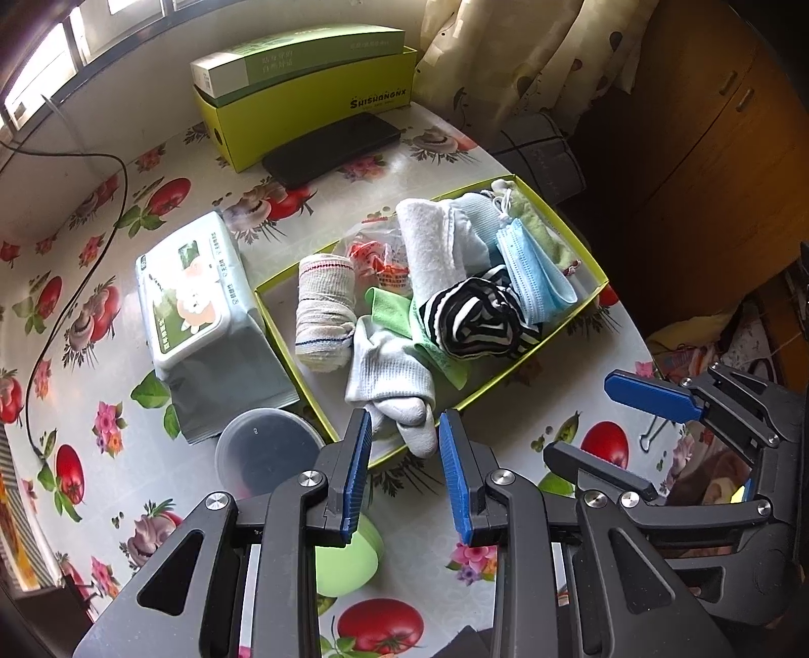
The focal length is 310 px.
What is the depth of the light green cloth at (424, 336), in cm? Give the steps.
True size ≈ 9.0 cm
Edges: (367, 290), (468, 371)
Size in pixels = √((468 − 367)² + (371 − 290)²) = 129 px
Depth = focal length × true size / size in pixels = 310 × 9.0 / 129 = 21.6 cm
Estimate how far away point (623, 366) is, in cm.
26.5
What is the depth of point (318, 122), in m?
0.31
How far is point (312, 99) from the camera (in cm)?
27.6
